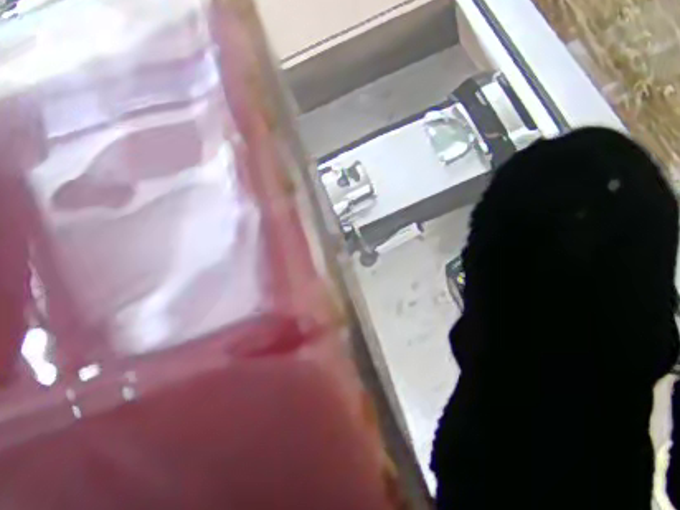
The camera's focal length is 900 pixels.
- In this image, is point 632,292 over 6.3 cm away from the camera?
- yep
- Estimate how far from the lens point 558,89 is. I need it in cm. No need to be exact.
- approx. 69 cm
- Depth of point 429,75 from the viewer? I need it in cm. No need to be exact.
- approx. 79 cm
